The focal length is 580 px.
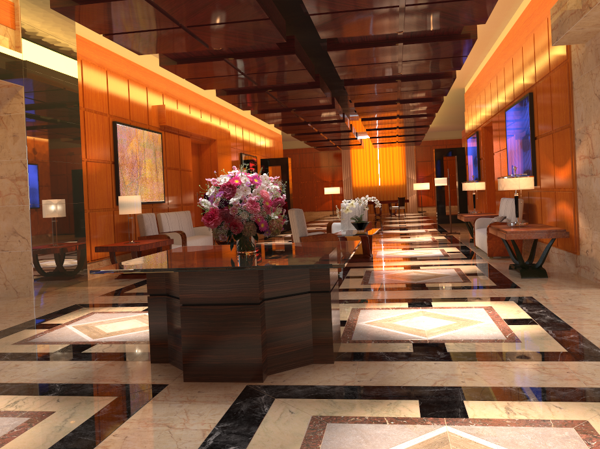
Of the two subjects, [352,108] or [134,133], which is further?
[352,108]

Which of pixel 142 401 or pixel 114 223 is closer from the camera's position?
pixel 142 401

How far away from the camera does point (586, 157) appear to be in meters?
6.67

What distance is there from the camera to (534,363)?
3.76m

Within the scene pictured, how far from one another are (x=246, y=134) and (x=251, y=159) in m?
0.87

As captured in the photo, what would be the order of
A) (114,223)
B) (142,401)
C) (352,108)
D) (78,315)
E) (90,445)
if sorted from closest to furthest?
1. (90,445)
2. (142,401)
3. (78,315)
4. (114,223)
5. (352,108)

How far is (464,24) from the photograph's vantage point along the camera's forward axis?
741 cm

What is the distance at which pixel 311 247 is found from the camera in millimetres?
4473

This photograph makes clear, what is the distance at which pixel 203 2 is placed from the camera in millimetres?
6118

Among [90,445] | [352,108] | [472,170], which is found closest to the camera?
[90,445]

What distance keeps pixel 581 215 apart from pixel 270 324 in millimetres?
4874

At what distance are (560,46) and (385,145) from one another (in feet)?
62.0

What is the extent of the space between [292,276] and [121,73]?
25.6 ft

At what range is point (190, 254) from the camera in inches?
171

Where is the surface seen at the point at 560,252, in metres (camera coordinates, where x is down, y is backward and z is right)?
(0.39, -7.95, 3.59)

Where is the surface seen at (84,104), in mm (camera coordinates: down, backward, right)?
(-1881, -8965, -3385)

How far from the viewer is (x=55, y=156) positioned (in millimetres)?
8073

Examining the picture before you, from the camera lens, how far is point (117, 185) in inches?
390

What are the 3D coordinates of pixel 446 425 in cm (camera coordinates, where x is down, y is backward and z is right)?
(98, -284, 71)

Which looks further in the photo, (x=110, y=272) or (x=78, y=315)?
(x=78, y=315)

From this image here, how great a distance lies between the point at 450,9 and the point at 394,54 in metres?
2.12

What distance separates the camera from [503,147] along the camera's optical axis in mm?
11400

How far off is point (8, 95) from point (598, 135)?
720 centimetres
